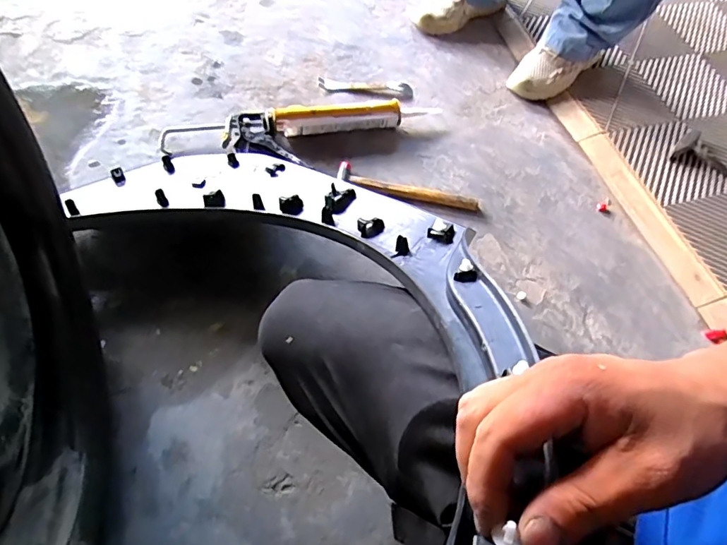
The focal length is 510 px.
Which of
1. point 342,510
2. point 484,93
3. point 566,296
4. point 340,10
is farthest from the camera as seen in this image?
point 340,10

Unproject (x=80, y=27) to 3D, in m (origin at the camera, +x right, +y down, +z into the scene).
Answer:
(-0.607, -0.527, 1.094)

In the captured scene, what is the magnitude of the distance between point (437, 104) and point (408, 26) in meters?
0.271

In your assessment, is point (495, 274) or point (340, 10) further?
point (340, 10)

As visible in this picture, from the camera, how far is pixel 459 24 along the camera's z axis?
114.2 centimetres

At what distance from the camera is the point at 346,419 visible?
45.8cm

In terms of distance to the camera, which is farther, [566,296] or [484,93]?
[484,93]

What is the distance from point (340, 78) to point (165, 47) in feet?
1.236

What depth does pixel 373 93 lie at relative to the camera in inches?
40.80

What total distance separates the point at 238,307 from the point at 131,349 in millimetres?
152

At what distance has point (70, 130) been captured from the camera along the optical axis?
0.930 metres

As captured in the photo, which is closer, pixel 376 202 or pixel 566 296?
pixel 376 202

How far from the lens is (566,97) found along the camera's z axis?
3.428 ft

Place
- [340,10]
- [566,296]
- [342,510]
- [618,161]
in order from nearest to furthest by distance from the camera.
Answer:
[342,510]
[566,296]
[618,161]
[340,10]

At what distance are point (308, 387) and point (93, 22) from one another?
3.428ft

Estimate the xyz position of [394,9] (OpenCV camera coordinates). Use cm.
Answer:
(7.4, -62.0, 120.2)

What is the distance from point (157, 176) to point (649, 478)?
0.825 meters

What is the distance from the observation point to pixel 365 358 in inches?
17.91

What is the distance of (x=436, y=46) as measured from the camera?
113.9 centimetres

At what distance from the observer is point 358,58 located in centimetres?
109.4

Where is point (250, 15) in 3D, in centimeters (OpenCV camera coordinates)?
(-25.5, -58.0, 115.2)

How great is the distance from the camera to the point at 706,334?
2.617ft

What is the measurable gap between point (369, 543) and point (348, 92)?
0.806 meters
